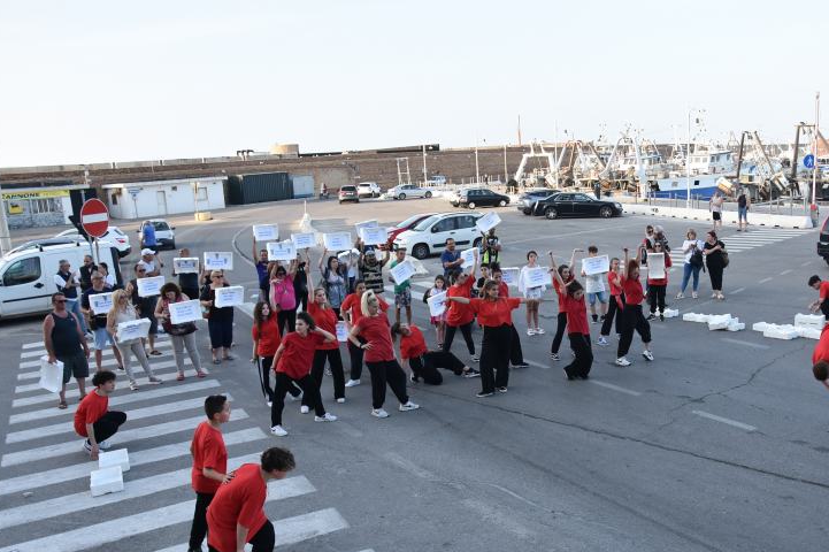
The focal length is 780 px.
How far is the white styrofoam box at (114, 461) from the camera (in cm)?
893.0
